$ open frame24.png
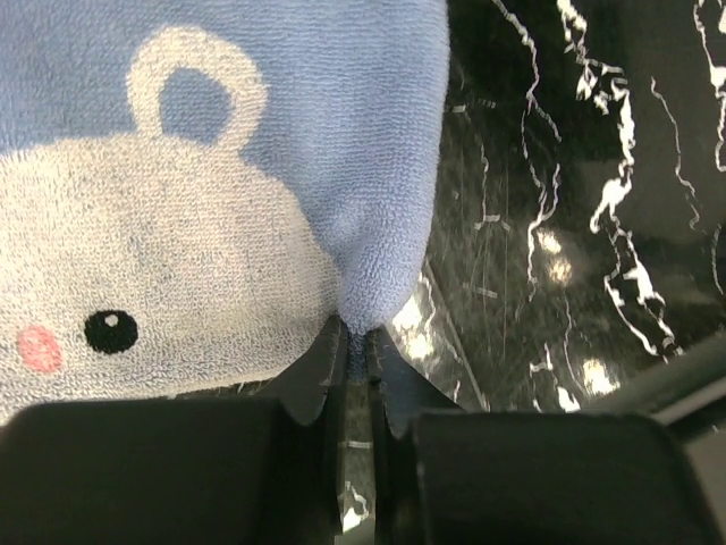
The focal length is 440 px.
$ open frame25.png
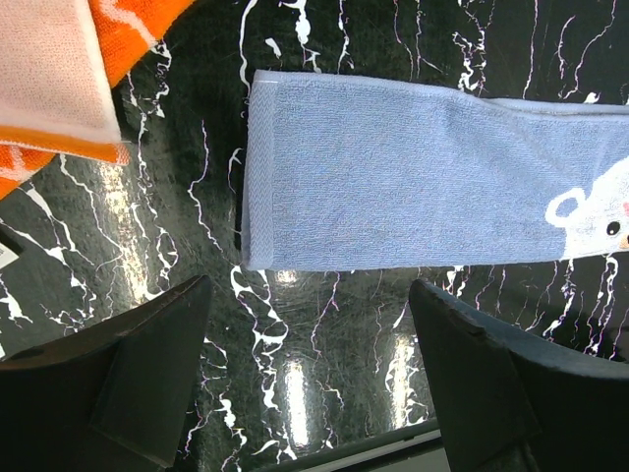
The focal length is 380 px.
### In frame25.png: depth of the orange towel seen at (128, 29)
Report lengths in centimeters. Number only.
18.3

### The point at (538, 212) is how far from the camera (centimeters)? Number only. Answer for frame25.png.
30.0

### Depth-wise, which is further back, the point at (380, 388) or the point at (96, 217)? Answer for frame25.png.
point at (380, 388)

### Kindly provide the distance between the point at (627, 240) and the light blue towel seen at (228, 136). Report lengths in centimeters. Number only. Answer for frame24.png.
15.0

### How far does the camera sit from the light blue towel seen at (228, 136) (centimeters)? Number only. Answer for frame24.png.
12.7

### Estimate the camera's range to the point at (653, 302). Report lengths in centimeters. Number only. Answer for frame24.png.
17.9

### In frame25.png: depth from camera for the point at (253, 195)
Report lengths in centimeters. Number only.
23.1

